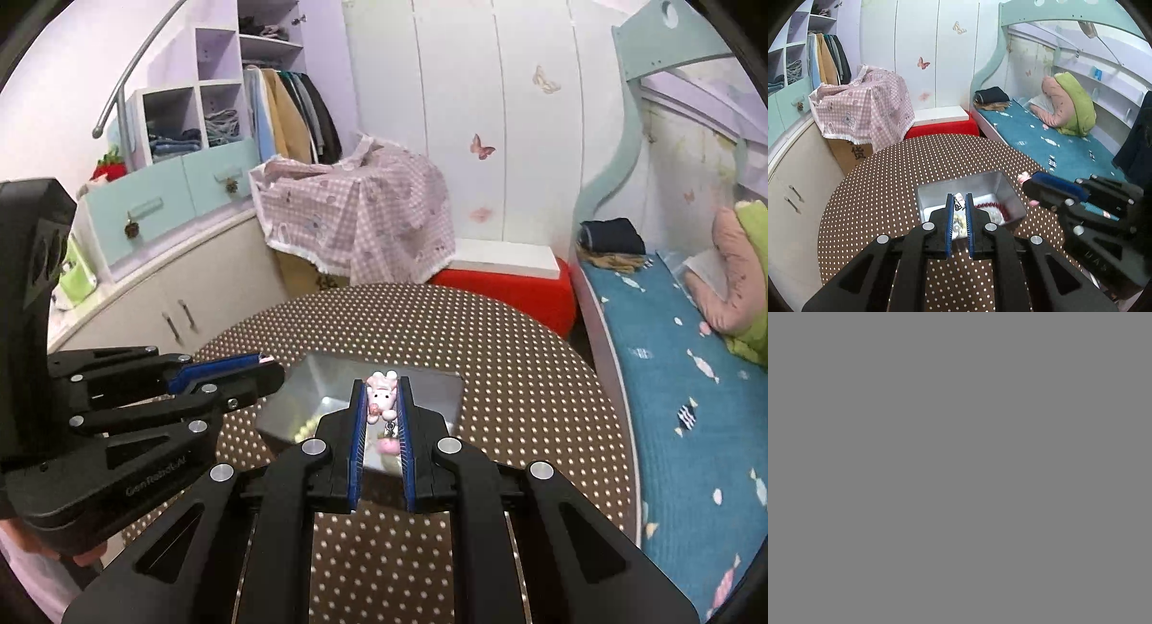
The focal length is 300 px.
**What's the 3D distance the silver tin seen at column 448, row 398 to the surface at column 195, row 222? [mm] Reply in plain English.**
About 1051 mm, straight-line.

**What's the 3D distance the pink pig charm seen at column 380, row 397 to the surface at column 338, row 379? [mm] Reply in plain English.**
About 114 mm, straight-line.

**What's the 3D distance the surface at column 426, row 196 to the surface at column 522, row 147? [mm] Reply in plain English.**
About 590 mm, straight-line.

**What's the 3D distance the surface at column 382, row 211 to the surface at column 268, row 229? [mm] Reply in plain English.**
About 424 mm, straight-line.

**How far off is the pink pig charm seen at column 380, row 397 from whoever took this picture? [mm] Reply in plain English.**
133 mm.

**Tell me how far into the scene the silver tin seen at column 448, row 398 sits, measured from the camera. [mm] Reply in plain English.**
208 mm or so.

